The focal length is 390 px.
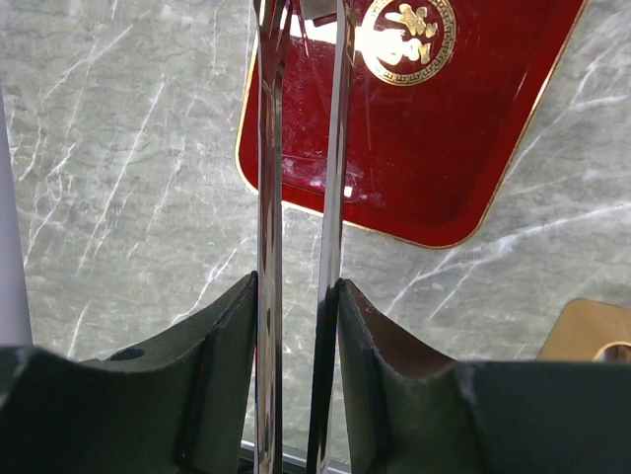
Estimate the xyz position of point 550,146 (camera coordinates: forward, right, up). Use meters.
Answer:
(0.241, 0.149, 0.058)

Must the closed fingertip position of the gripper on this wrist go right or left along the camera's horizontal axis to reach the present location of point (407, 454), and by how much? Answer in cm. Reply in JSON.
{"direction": "right", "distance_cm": 1.9}

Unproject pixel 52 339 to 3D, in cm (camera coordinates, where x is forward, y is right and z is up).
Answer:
(38.9, -26.6, -10.1)

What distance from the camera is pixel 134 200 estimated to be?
30.9 centimetres

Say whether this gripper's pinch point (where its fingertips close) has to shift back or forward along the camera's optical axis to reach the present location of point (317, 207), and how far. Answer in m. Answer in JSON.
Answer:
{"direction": "forward", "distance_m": 0.117}

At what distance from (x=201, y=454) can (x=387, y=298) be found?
23.9cm

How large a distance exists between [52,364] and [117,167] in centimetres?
30.0

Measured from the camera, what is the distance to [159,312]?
0.35m

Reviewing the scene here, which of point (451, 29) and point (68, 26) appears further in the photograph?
point (68, 26)

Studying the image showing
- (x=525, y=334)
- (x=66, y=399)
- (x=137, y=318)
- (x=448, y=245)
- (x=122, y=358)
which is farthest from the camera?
(x=137, y=318)

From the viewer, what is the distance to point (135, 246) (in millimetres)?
326

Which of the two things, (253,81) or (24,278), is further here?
(24,278)

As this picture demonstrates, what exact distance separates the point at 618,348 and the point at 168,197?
35.2 cm

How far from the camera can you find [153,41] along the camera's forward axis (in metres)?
0.26

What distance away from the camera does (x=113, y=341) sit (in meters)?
0.37

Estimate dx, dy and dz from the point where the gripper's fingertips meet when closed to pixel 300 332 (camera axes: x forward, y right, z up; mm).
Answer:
(180, -6, -61)

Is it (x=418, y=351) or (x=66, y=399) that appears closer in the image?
(x=66, y=399)

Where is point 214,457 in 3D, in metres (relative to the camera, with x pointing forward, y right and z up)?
(0.086, -0.022, -0.049)

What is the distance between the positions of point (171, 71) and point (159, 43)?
0.02 meters

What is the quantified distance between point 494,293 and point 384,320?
21.9 cm

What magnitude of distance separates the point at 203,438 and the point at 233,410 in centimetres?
2.7

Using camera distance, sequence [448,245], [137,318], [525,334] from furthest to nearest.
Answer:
[137,318] → [525,334] → [448,245]

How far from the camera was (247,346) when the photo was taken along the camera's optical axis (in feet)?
0.40

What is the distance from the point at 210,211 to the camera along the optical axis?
0.30 metres

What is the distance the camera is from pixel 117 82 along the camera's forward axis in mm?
274

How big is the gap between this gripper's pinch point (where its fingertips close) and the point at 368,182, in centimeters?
13.8

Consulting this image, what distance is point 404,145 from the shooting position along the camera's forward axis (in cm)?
25.4
